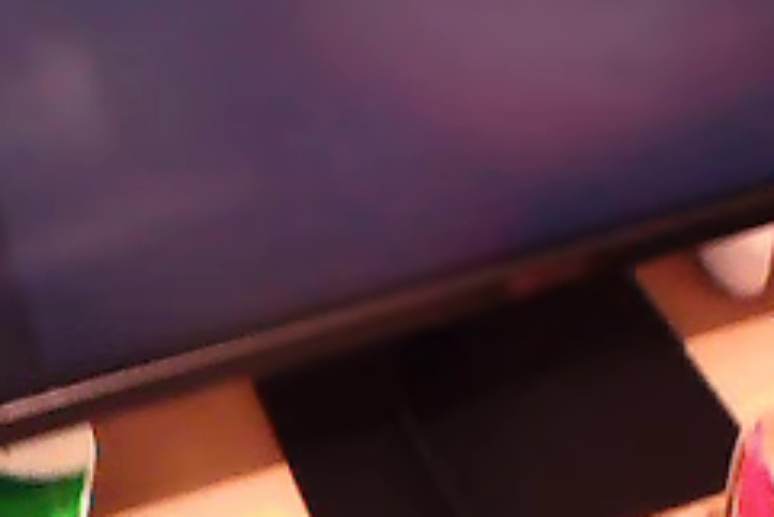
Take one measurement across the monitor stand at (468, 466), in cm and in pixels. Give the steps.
True size ~ 18.2 cm
Edges: (314, 514), (709, 392)
Size in the image = sqrt((709 - 314)**2 + (514 - 392)**2) = 413 px
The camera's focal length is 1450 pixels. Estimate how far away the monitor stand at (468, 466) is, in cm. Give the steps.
Distance from the camera = focal length * true size / size in the image = 1450 * 18.2 / 413 = 63.9 cm
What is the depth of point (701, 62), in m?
0.50
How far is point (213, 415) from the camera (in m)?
0.64
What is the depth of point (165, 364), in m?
0.48
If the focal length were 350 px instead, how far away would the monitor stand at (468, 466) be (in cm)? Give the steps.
Distance from the camera = focal length * true size / size in the image = 350 * 18.2 / 413 = 15.4 cm
